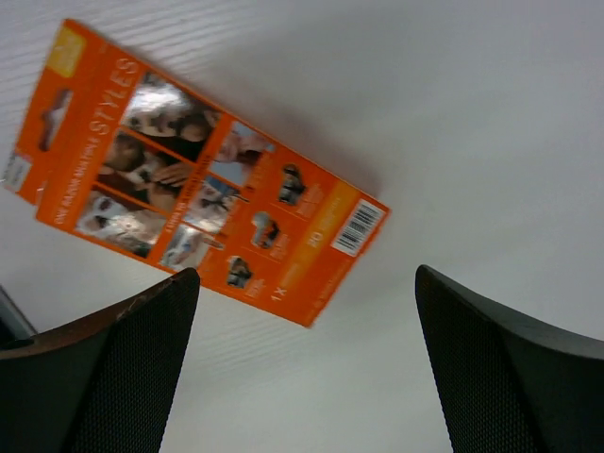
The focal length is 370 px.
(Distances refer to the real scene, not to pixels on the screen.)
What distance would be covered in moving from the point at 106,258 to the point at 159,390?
0.150m

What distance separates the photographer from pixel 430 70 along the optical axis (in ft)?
0.737

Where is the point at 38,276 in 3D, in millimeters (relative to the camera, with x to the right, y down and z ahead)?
(-167, 31, 228)

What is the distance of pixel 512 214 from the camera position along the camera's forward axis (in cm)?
28.0

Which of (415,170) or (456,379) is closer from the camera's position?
(456,379)

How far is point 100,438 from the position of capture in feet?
0.263

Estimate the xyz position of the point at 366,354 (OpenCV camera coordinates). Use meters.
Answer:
(0.049, 0.105, 0.308)

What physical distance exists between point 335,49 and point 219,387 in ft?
0.841

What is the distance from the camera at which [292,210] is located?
21.6 cm

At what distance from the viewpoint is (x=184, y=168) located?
0.637ft

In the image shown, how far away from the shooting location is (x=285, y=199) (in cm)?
21.3

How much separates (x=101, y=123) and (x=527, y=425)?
200 mm

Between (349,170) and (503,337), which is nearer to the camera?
(503,337)

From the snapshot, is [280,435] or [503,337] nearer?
[503,337]

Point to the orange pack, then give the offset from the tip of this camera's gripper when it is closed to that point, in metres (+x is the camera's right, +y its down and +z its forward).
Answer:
[209,222], offset (-0.053, -0.022, 0.059)

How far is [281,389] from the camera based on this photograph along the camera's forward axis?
305 mm

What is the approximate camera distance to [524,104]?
0.807 feet

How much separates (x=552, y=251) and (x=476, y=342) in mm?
263
